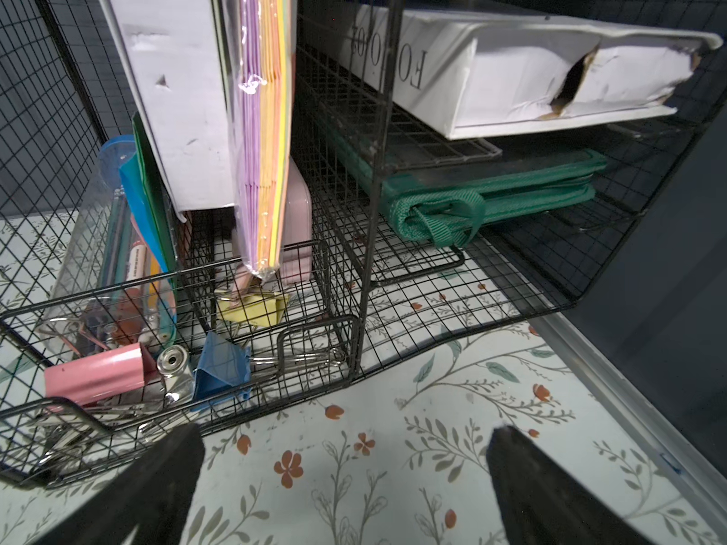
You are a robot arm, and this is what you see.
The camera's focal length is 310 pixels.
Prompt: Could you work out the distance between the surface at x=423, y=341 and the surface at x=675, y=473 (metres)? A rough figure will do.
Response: 0.17

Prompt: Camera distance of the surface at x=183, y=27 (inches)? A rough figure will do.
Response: 5

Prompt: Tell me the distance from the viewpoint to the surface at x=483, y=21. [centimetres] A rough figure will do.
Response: 13

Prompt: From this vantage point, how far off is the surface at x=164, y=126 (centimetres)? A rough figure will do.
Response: 15

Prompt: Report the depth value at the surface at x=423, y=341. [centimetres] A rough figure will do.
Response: 25

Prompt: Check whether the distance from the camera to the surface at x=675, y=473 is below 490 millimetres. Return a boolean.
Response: True

